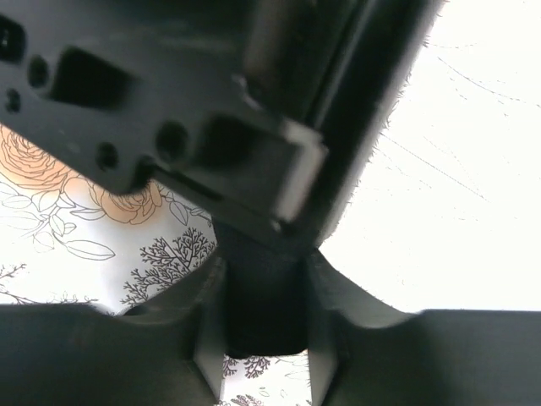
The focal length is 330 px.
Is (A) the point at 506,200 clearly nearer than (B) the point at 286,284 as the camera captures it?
No

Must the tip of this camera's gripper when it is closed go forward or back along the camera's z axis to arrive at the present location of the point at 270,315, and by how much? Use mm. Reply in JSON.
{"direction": "back", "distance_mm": 27}

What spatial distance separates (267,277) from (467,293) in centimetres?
12.6

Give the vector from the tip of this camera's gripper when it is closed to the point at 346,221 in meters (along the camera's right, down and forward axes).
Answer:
(0.038, -0.012, 0.011)

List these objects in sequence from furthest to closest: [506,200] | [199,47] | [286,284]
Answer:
[506,200], [286,284], [199,47]

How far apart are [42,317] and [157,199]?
0.12 meters

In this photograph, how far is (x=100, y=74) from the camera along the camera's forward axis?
3.4 cm

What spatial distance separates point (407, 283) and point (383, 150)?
7.1cm

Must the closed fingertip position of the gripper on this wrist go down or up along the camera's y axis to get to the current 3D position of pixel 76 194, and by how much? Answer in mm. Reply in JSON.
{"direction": "up", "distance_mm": 24}

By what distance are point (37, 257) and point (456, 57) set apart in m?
0.21

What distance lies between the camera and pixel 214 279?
100mm

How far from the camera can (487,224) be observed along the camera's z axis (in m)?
0.17

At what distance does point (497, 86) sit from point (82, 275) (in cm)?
21.5

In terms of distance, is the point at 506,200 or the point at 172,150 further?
the point at 506,200

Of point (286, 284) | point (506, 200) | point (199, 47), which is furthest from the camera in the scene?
point (506, 200)

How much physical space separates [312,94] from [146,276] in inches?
5.34

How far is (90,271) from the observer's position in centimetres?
14.6

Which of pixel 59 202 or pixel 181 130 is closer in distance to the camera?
pixel 181 130

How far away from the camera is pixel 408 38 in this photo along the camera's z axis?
0.04m

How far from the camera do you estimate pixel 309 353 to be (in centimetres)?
12.4

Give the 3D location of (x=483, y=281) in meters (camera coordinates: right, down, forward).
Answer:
(0.116, 0.041, 0.179)

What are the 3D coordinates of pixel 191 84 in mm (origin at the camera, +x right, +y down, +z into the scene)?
(-7, -10, 28)

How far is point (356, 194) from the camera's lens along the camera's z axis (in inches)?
6.27

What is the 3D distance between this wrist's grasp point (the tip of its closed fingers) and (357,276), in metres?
0.05

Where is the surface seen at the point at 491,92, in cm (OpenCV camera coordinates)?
(10.8, -5.6, 16.1)

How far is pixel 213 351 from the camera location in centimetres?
9.9

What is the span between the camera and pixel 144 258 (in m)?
0.15
